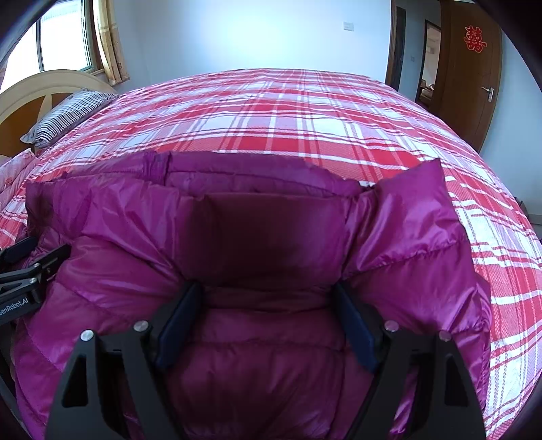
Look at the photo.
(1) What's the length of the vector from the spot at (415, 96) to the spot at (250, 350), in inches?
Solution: approx 180.8 inches
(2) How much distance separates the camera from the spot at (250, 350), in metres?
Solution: It's 0.085 metres away.
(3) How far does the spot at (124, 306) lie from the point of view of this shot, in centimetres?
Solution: Approximately 9.2 centimetres.
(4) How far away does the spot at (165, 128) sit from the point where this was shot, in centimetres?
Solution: Depth: 31.0 centimetres.
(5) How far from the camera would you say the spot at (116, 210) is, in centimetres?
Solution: 11.1 centimetres, roughly.
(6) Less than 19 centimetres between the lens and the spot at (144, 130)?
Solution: No
